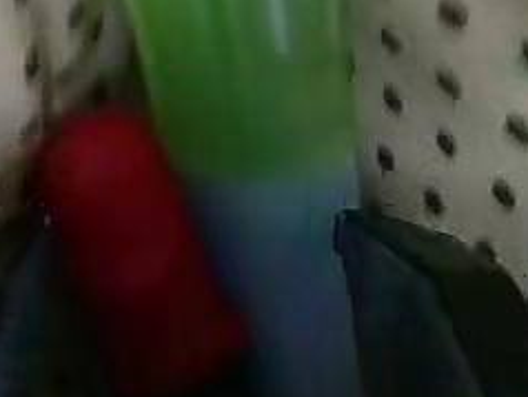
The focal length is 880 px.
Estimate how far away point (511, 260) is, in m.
0.102
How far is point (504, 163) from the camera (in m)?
0.098
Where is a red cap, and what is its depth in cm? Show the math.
Pixel: (171, 327)
Edges: (70, 121), (192, 385)
Size in the image = √((192 − 70)² + (385 − 121)²) = 291 px
Physical size ≈ 3.4 cm
Depth = focal length × physical size / size in the image = 880 × 3.4 / 291 = 10.3 cm
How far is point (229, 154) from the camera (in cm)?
9.9
